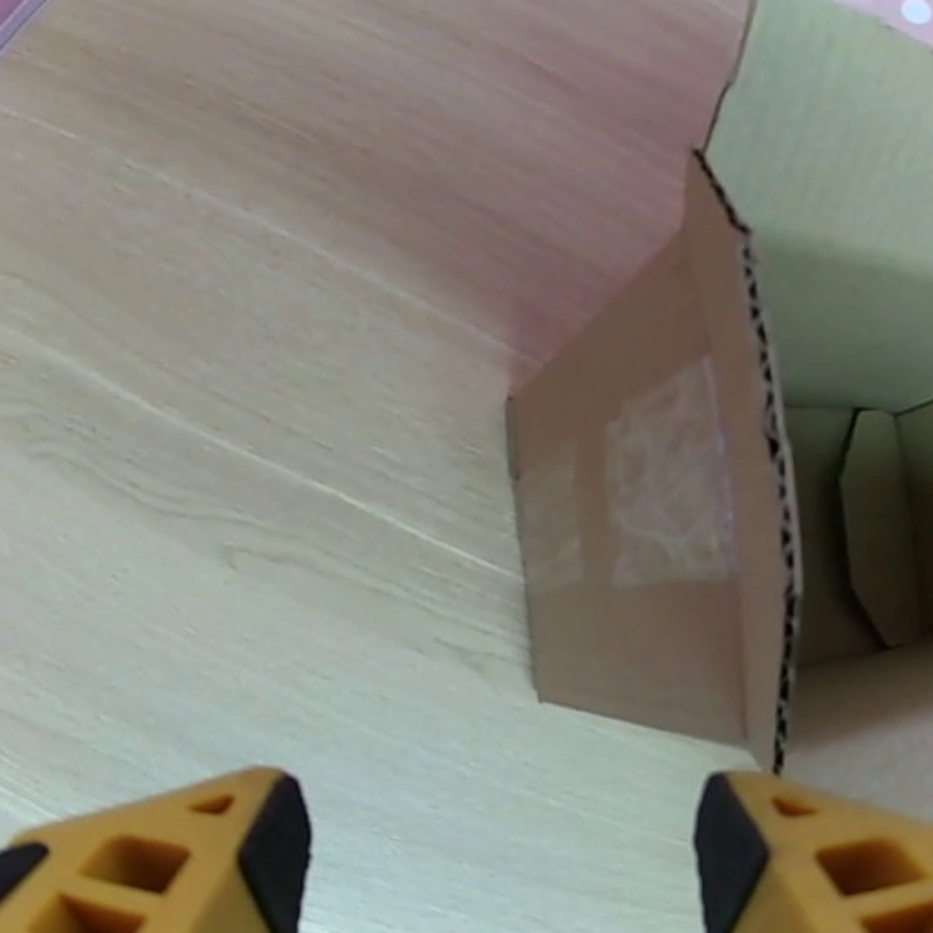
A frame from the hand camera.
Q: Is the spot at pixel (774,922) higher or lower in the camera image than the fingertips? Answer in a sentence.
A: In the camera image, the spot at pixel (774,922) appears lower than the fingertips.
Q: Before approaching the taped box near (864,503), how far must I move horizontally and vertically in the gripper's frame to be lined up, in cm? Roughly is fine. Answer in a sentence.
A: Move the gripper 19 centimetres to the right and 12 centimetres down.
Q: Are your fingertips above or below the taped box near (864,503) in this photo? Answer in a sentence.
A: The fingertips appear below the taped box near (864,503) in the photo.
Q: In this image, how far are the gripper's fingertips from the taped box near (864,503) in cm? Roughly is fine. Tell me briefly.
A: About 34 centimetres.
